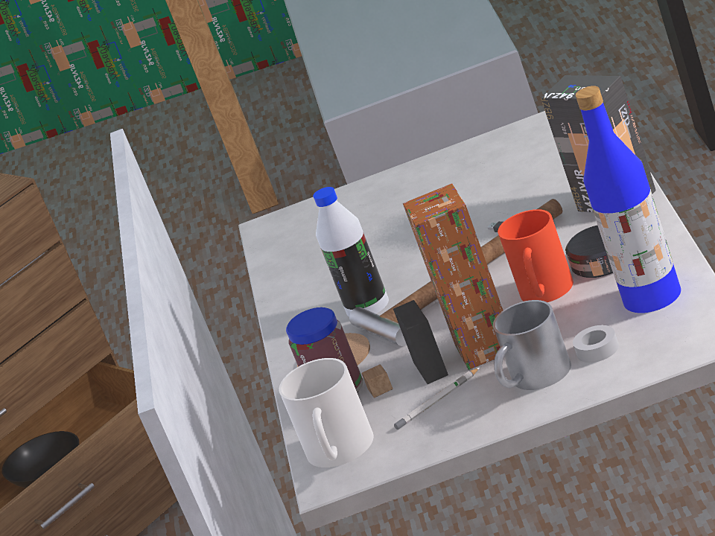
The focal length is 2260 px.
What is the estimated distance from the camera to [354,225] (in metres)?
3.040

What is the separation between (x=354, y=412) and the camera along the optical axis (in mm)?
2779

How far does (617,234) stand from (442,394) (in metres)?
0.297

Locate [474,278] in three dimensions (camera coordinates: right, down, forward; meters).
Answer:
(0.147, 0.013, 2.829)

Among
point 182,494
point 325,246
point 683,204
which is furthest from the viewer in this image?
point 683,204

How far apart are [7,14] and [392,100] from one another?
1.668m

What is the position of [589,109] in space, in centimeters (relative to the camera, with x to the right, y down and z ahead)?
(28.2, -19.3, 274.8)

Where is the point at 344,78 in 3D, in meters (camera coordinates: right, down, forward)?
(-0.030, -0.439, 5.241)

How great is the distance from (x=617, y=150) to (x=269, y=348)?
0.607m

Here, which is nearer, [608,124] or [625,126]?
[608,124]

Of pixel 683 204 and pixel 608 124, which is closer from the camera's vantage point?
pixel 608 124

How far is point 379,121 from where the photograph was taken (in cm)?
508.6

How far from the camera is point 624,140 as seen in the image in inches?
120.44

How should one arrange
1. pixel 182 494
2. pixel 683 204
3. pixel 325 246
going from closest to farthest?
pixel 182 494 → pixel 325 246 → pixel 683 204

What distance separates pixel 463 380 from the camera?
2.855 meters

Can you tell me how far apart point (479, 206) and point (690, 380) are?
0.624 metres

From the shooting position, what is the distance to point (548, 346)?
2768 millimetres

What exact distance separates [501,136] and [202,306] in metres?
1.957

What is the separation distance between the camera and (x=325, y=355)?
2875mm

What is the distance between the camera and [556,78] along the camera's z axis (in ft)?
18.724

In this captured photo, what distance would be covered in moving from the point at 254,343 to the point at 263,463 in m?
1.416

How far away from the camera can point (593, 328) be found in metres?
2.831

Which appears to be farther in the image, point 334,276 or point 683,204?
point 683,204
